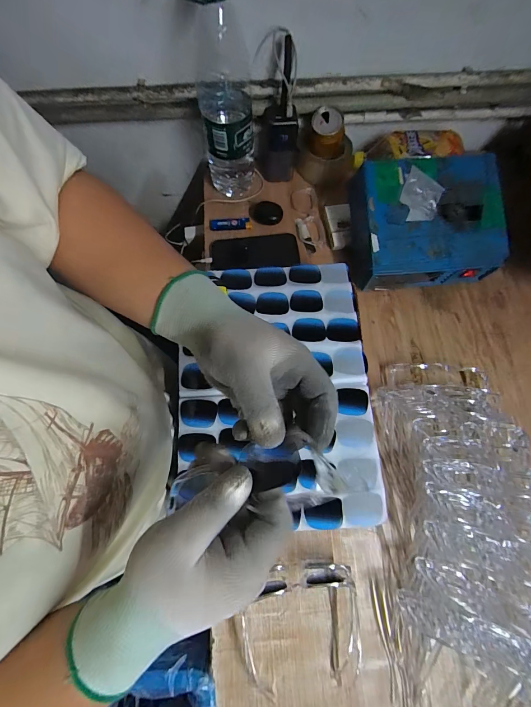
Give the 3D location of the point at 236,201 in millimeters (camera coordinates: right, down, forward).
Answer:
(-61, -320, 686)

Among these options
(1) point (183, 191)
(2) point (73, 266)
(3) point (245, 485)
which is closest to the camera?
(3) point (245, 485)

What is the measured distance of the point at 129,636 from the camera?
192 millimetres

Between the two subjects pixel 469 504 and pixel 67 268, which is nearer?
pixel 67 268

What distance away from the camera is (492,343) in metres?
0.595

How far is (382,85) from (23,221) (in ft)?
2.188

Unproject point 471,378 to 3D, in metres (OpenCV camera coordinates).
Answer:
(0.336, 0.041, 0.532)

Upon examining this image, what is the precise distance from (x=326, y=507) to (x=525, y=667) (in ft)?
0.918

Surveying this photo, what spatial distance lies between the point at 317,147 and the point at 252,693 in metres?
0.889

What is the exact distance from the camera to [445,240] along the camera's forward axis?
0.538m

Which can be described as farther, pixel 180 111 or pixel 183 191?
pixel 183 191

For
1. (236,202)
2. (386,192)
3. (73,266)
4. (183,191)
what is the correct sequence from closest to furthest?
(73,266)
(386,192)
(236,202)
(183,191)

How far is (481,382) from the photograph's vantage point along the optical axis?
0.525 m

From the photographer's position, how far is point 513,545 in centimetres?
40.2

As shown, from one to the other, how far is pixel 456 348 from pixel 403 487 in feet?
0.873

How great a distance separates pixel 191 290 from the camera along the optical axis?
10.95 inches

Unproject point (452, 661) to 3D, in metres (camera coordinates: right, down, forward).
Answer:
(0.251, 0.414, 0.437)

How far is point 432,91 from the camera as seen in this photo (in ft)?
2.028

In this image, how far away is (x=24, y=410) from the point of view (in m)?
0.224

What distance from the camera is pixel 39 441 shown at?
23.7 centimetres

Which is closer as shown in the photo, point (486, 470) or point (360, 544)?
point (486, 470)

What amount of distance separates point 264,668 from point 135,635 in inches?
14.44

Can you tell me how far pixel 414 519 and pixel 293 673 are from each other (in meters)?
0.264
